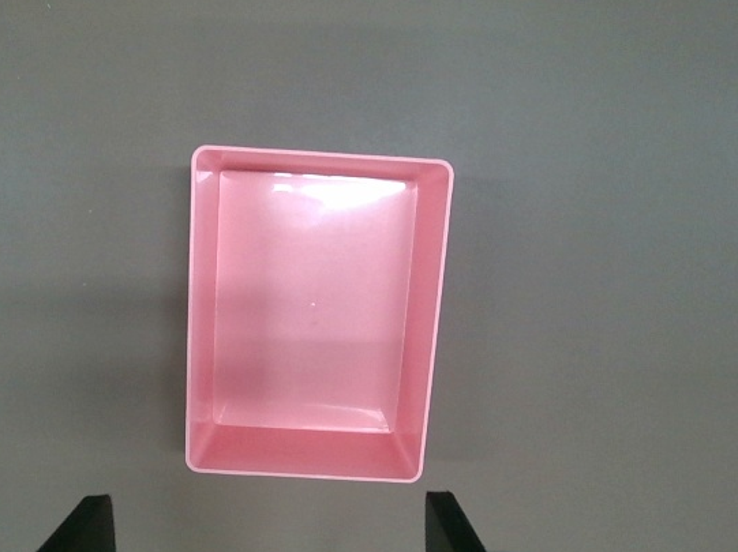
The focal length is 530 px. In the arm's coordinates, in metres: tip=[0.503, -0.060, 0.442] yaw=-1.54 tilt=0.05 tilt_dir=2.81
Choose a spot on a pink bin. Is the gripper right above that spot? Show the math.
Pink bin: at (315, 315)
Where the gripper would land: (298, 298)
Error right in the picture: about 0.019 m
Error up in the picture: about -0.020 m
Picture right, in the arm's axes = (cos(yaw), sin(yaw)) = (cos(-1.54), sin(-1.54)) = (0.031, -1.000)
Picture up, in the arm's axes = (-sin(yaw), cos(yaw)) = (1.000, 0.031)
Move = error right * picture right + error up * picture up = 0.019 * (0.031, -1.000) + (-0.020) * (1.000, 0.031) = (-0.019, -0.020) m
Goal = tip + move = (0.503, -0.060) + (-0.019, -0.020) = (0.484, -0.080) m
Distance to move = sqrt((-0.019)^2 + (-0.020)^2) = 0.028 m
Lined up (within 0.02 m)? 0.028 >= 0.02, so no
